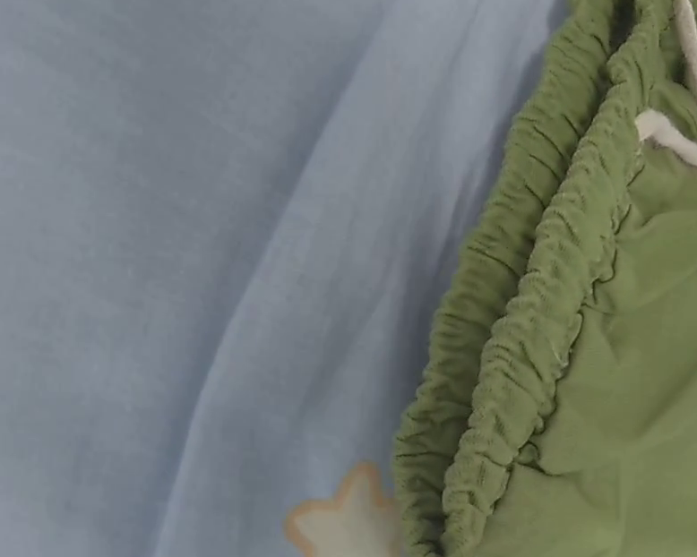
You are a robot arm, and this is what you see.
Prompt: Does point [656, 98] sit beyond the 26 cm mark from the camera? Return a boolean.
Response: False

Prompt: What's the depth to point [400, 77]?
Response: About 9.9 cm.

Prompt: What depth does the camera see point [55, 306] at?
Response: About 7.3 cm.

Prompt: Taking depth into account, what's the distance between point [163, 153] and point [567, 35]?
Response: About 10.7 cm.

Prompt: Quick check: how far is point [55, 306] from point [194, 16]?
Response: About 5.5 cm.

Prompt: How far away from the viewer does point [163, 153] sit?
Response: About 7.9 cm.

